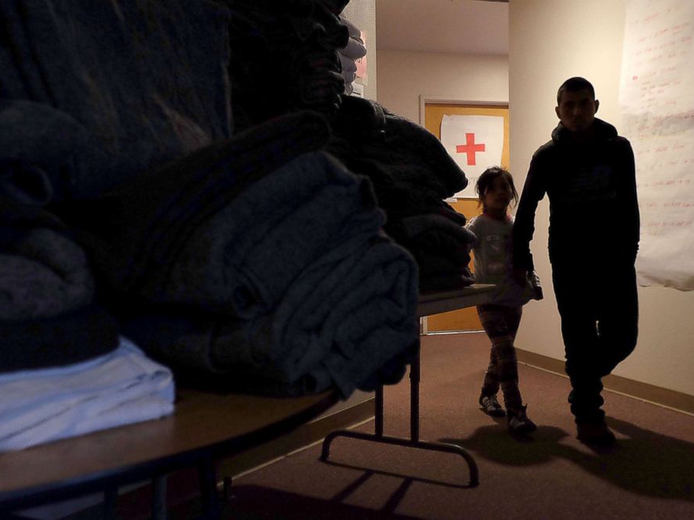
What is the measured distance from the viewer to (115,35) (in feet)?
2.25

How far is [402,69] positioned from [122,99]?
4745 mm

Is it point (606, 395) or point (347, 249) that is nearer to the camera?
point (347, 249)

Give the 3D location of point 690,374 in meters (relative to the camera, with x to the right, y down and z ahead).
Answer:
(1.59, 0.53, 2.61)

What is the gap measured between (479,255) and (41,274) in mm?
2461

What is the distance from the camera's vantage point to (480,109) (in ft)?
17.3

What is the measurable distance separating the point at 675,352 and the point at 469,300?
193 centimetres

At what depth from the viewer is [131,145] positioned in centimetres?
63

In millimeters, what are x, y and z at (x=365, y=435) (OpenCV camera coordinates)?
(72, 667, 2180)

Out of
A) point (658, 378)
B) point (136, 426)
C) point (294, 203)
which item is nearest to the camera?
point (136, 426)

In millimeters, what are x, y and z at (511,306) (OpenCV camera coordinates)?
(771, 218, 2672)

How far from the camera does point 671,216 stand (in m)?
2.66

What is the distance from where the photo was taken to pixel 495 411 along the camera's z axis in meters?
2.74

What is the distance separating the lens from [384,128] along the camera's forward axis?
1108 mm

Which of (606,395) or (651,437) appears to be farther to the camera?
(606,395)

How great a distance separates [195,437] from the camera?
1.32 feet

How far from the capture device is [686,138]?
8.45ft

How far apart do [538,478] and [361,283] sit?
5.60 ft

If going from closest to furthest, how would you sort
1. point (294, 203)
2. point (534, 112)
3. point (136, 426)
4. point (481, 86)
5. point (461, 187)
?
point (136, 426)
point (294, 203)
point (461, 187)
point (534, 112)
point (481, 86)

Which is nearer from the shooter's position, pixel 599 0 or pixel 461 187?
pixel 461 187

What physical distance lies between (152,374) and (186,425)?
0.05 m

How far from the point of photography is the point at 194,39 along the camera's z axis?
2.59ft

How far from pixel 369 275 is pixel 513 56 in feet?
12.2
